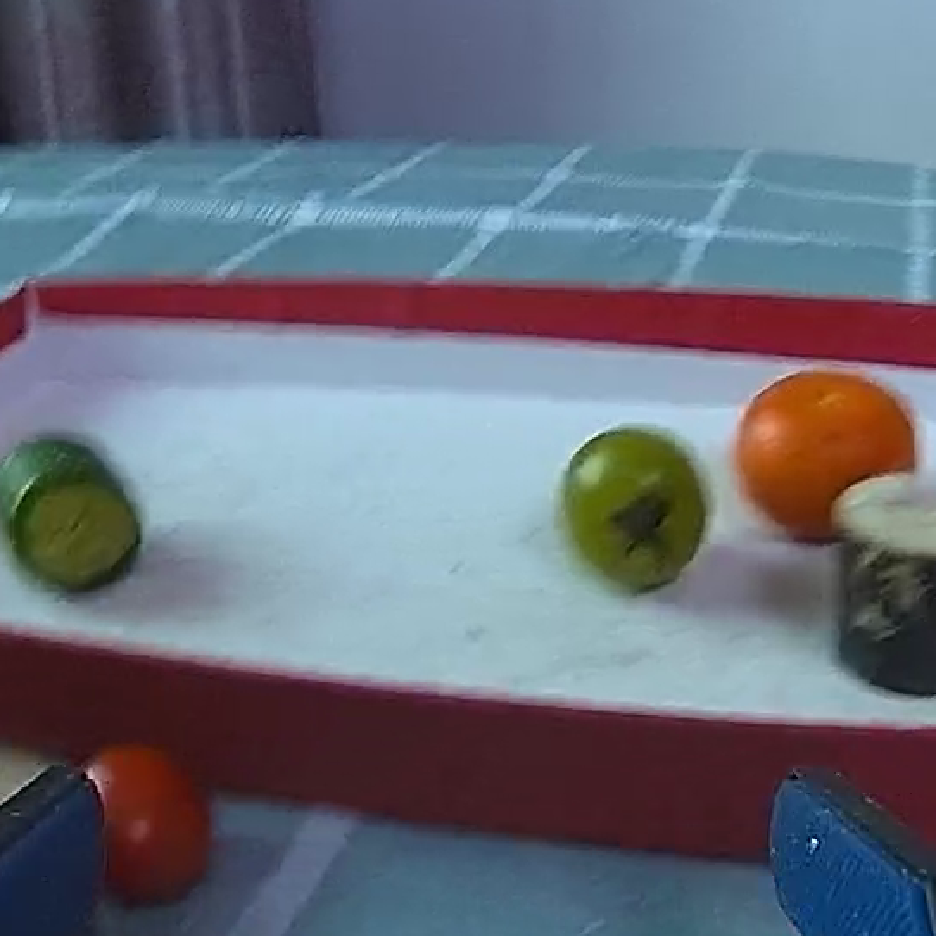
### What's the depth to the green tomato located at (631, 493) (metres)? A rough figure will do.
approx. 0.28 metres

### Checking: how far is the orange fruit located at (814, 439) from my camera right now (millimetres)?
approx. 290 millimetres

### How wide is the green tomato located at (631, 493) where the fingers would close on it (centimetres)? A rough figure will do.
approx. 3 centimetres

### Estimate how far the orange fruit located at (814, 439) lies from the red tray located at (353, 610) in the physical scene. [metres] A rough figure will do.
approx. 0.11 metres

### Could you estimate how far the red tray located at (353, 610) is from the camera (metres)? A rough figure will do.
approx. 0.29 metres

